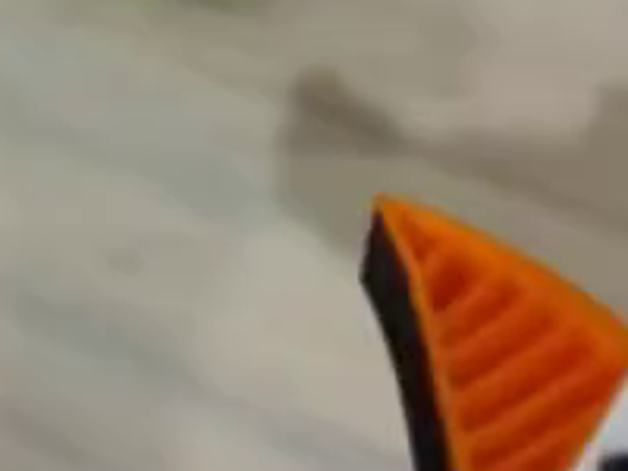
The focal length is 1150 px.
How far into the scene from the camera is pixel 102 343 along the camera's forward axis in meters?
0.424

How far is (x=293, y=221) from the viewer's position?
39.5 cm

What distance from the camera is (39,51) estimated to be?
0.402 metres

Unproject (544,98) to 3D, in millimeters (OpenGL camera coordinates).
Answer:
(68, 42, -367)

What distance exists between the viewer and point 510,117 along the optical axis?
1.218 feet

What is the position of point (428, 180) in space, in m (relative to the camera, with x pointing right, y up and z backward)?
(0.035, 0.018, -0.381)

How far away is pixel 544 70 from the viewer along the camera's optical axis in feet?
1.198

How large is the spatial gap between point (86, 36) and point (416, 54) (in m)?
0.114

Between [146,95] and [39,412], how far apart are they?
0.133 m

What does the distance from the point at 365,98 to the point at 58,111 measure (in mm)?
111

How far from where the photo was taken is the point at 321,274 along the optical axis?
0.397 metres

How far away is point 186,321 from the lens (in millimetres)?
413

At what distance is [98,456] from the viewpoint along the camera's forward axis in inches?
17.11

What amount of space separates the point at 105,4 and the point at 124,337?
0.400ft

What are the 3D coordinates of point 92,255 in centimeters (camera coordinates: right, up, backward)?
(-8.1, -0.8, -41.6)

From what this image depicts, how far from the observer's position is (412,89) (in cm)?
37.5

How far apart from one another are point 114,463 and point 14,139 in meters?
0.128
